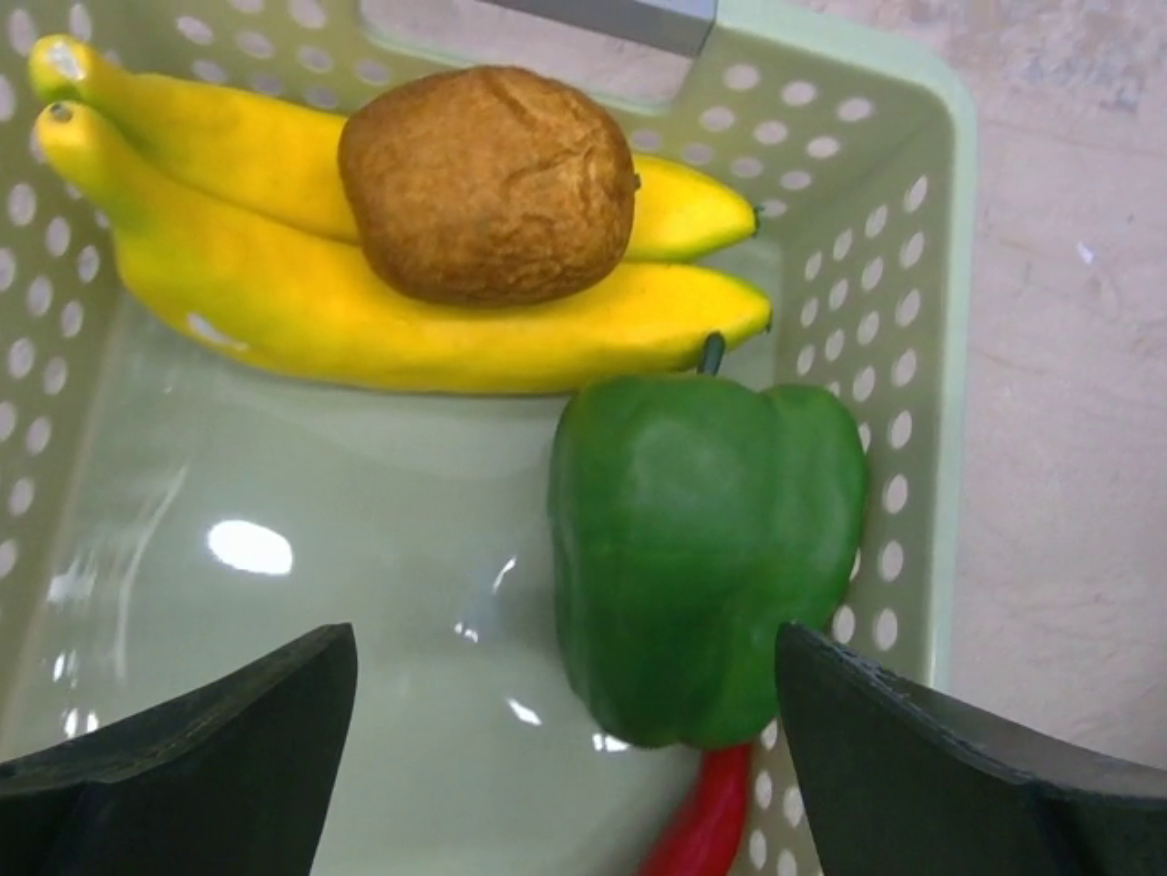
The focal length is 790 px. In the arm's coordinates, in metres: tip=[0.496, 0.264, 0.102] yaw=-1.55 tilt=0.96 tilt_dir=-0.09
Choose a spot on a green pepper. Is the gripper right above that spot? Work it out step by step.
Green pepper: at (708, 473)
Going straight down, the gripper lands at: (521, 637)
Gap right in the image: about 0.033 m
Gap up in the image: about 0.034 m
Image right, in the arm's axes = (cos(yaw), sin(yaw)) = (cos(-1.55), sin(-1.55)) = (0.021, -1.000)
Image up, in the arm's axes = (-sin(yaw), cos(yaw)) = (1.000, 0.021)
Move = gap right * image right + gap up * image up = 0.033 * (0.021, -1.000) + 0.034 * (1.000, 0.021) = (0.035, -0.032) m
New position = tip + move = (0.496, 0.264) + (0.035, -0.032) = (0.531, 0.232) m
Length of the move = sqrt(0.035^2 + (-0.032)^2) = 0.047 m
Lined up (within 0.02 m)? 0.047 >= 0.02, so no
